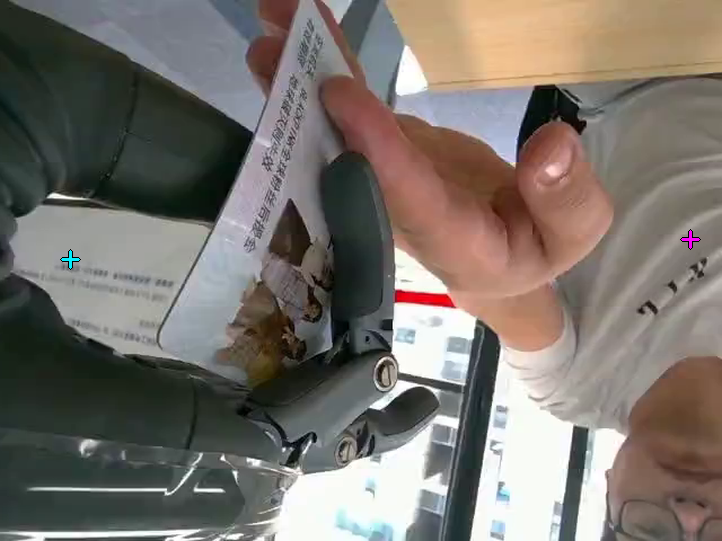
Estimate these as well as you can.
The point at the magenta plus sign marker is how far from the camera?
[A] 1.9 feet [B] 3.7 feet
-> [A]
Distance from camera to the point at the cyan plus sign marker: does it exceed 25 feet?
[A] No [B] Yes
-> [A]
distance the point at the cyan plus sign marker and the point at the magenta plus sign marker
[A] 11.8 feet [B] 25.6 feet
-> [A]
